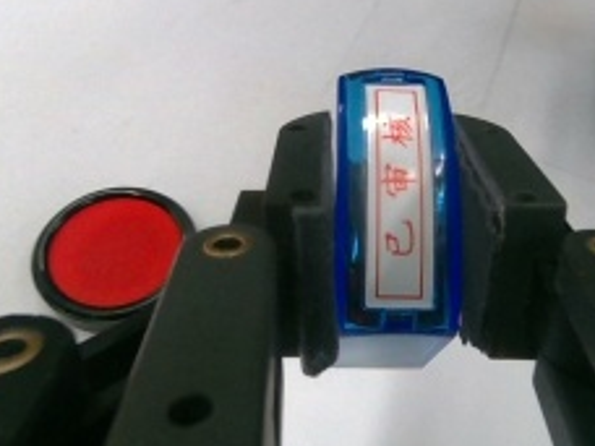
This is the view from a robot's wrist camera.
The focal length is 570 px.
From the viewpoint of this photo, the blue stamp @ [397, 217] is 9.6 cm away.
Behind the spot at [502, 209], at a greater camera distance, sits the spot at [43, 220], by 19.5 cm.
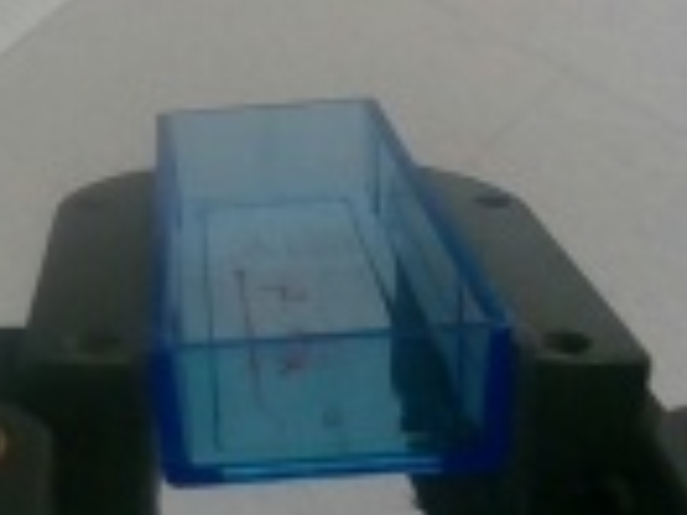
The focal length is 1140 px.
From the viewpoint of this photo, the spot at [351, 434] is 8.1 cm away.
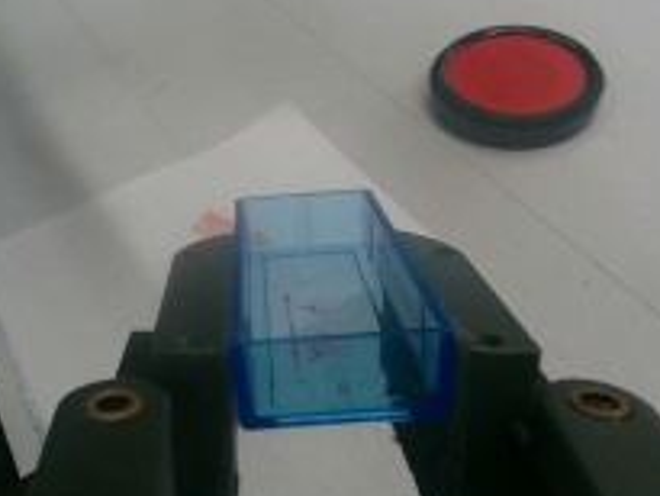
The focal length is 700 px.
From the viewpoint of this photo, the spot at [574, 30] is 33.8 cm away.
